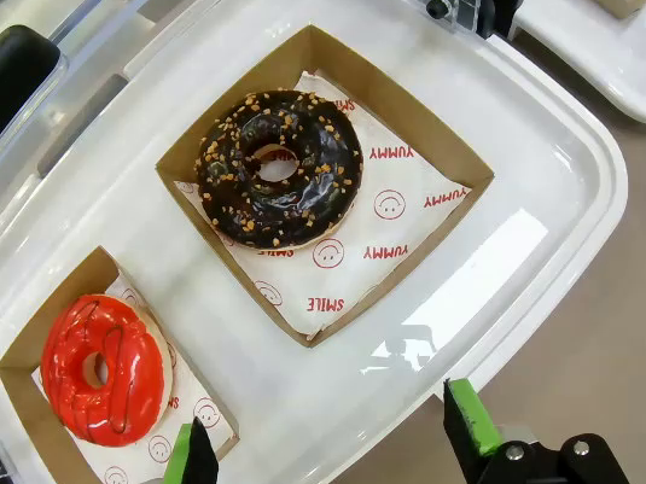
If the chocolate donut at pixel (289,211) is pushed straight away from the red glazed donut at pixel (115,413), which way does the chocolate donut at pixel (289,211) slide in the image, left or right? right
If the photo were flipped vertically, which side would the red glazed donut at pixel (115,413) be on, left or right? left
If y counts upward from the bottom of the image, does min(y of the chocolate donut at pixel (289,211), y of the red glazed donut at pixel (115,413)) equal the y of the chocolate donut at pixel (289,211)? no
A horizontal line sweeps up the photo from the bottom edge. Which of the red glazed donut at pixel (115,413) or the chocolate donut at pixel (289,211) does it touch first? the red glazed donut
